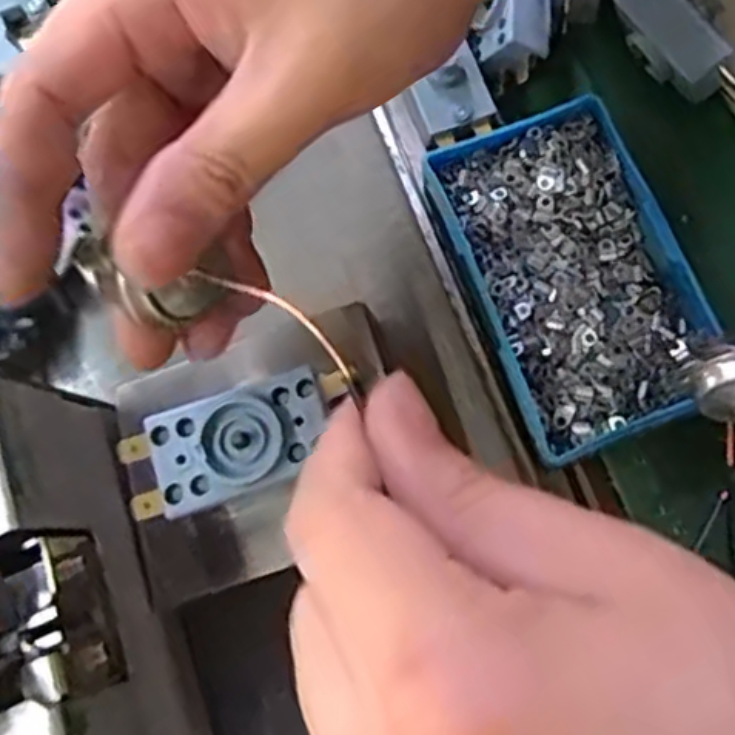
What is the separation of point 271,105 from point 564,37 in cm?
18.9

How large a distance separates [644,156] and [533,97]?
0.048 metres

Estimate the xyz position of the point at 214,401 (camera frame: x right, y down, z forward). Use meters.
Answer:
(-0.040, 0.007, 0.244)

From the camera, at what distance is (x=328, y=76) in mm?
179

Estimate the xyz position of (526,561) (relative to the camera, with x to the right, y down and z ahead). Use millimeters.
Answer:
(27, 31, 150)

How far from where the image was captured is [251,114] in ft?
0.584

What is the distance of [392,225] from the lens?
0.964ft

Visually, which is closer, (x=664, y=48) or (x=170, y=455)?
(x=170, y=455)

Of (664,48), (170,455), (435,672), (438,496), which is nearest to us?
(435,672)

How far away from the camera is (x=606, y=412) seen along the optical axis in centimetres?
28.9

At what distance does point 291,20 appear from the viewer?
0.572 ft

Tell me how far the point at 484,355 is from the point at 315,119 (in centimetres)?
12.9

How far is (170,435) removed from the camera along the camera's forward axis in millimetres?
243

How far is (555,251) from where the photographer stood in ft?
1.000

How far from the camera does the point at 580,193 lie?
0.300 meters

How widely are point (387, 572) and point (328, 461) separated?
2.9 cm

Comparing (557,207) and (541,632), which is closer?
(541,632)

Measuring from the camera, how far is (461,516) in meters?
0.158

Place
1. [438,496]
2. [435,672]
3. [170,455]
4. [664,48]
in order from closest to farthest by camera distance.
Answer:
[435,672], [438,496], [170,455], [664,48]

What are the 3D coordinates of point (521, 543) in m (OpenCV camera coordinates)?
(0.027, 0.028, 0.153)

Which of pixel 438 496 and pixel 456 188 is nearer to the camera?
pixel 438 496

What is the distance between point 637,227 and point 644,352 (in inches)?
1.74

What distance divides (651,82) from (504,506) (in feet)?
0.728
